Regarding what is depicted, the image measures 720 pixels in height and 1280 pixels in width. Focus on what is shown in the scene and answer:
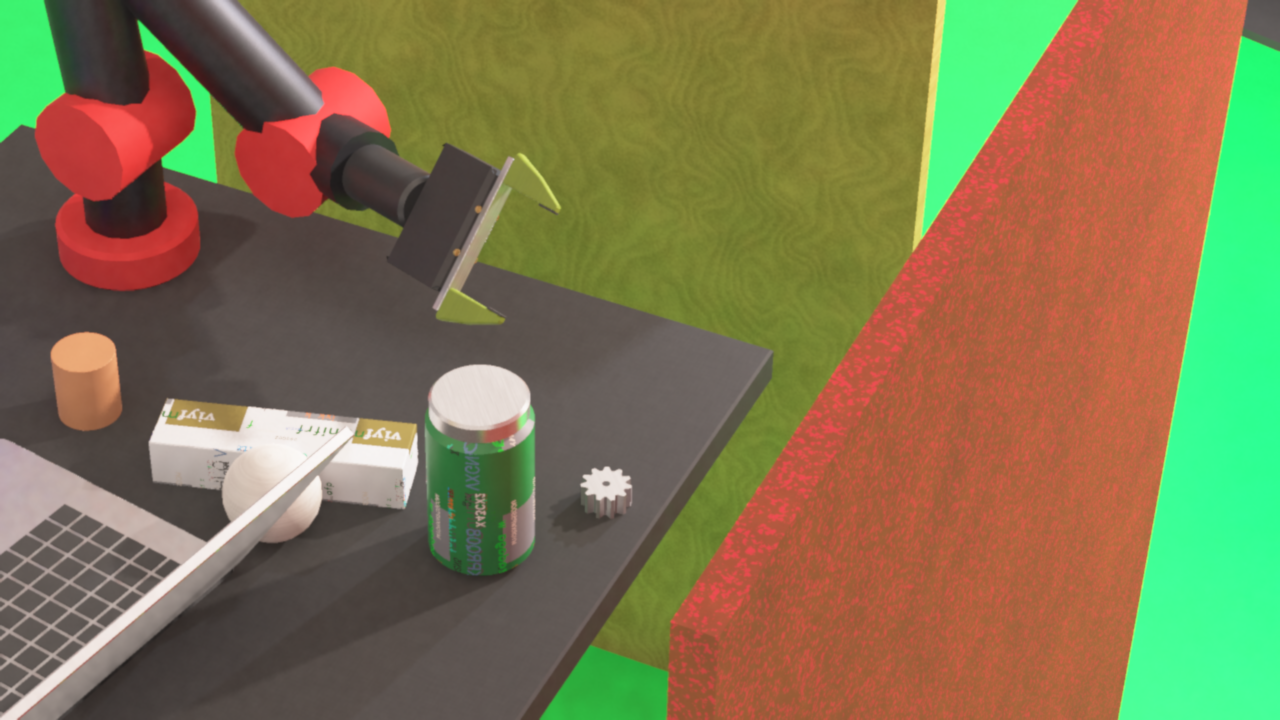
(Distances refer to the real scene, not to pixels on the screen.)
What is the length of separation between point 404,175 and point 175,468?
0.270 meters

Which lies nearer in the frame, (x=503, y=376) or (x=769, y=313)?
(x=503, y=376)

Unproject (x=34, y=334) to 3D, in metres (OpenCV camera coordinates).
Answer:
(-0.448, -0.019, 2.150)

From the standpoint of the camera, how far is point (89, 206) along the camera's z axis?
7.149 ft

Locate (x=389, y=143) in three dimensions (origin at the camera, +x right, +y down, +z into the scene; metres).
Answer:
(-0.186, -0.160, 2.155)

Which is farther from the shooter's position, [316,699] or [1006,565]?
[316,699]

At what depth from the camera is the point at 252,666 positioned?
6.193 feet

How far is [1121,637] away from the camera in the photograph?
2.123 m

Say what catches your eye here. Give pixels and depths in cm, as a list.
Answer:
- ball (260,478): 193.8 cm
- gear (606,492): 200.2 cm

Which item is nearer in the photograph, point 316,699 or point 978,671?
point 978,671

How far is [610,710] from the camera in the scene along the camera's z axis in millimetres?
2811

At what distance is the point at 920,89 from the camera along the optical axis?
2.324 m

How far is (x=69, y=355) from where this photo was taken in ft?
6.715

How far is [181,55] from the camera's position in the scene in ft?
6.928

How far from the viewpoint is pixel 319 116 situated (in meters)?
2.161

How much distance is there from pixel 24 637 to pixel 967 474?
72.4 cm

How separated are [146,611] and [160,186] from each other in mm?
579

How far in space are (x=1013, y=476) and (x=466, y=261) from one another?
0.602 m
